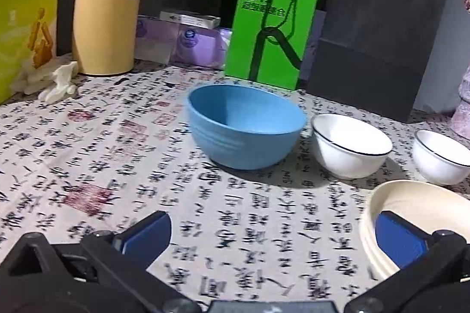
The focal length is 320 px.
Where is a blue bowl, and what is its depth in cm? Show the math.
Position in the image: (262, 136)
Opposite edges: (187, 113), (296, 142)
Apparent span = sqrt((296 - 187)^2 + (142 - 113)^2) = 113 px
True span: about 12.6 cm
Depth = focal length * true span / apparent span = 320 * 12.6 / 113 = 35.7 cm
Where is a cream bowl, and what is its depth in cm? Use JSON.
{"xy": [443, 161], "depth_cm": 42.1}
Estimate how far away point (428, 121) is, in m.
0.780
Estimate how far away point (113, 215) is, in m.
0.267
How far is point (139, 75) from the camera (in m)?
0.622
